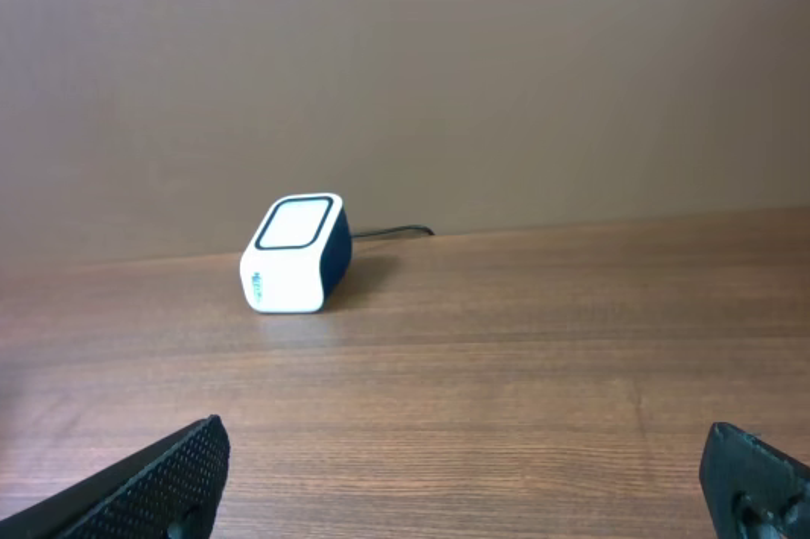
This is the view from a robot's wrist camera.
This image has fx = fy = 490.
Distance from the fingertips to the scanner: 42.7 cm.
